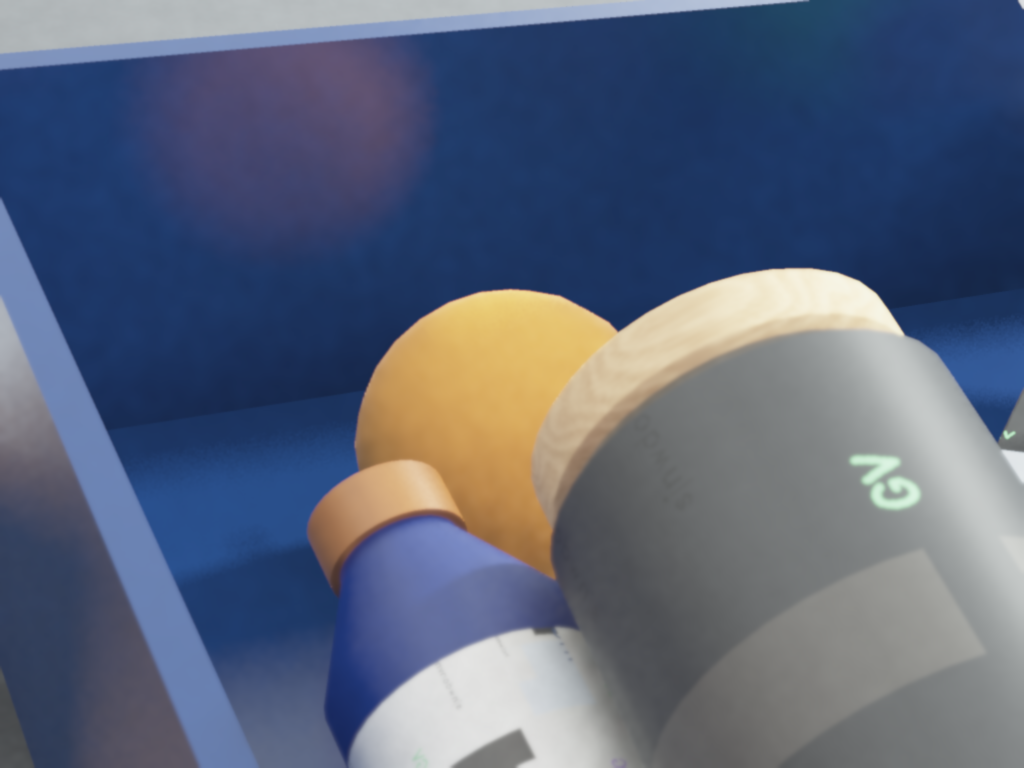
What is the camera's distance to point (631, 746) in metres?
0.375

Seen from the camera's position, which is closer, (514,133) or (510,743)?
(510,743)

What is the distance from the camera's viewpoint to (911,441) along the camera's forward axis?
34.1 centimetres

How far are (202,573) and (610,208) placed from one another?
171 mm

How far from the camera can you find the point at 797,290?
36.6cm

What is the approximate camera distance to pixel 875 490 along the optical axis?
1.091 ft

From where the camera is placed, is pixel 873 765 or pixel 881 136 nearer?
pixel 873 765

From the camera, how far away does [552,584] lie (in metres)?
0.400

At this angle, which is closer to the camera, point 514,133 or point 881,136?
point 514,133

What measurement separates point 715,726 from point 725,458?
0.144 ft

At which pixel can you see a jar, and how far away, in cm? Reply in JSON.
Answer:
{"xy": [788, 536], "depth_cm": 33.0}

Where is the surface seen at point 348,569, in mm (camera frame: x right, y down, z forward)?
(-32, 37, 414)

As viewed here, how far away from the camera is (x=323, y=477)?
595 mm

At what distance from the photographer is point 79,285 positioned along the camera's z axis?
1.875 ft

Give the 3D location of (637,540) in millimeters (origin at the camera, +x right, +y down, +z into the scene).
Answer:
(21, 26, 347)

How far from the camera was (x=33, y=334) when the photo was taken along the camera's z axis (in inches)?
16.96

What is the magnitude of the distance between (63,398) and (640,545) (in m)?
0.131

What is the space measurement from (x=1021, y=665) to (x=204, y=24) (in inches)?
89.02
